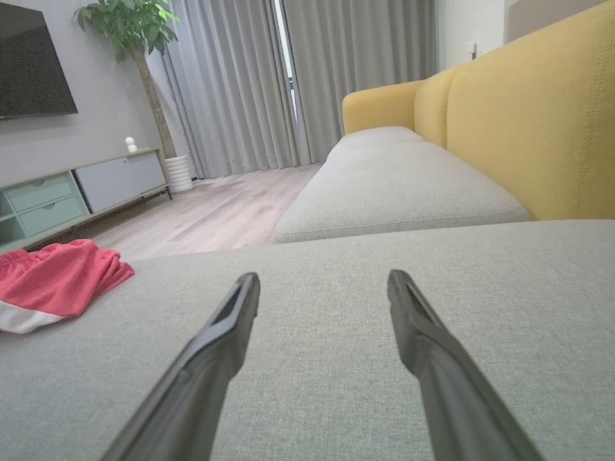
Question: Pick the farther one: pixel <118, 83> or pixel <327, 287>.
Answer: Checking pixel <118, 83> against pixel <327, 287>, the farther from the camera turns out to be pixel <118, 83>.

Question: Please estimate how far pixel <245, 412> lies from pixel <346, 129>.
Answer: The straight-line distance between pixel <245, 412> and pixel <346, 129> is 288 centimeters.

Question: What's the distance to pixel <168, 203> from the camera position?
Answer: The range from the camera to pixel <168, 203> is 300 centimeters.

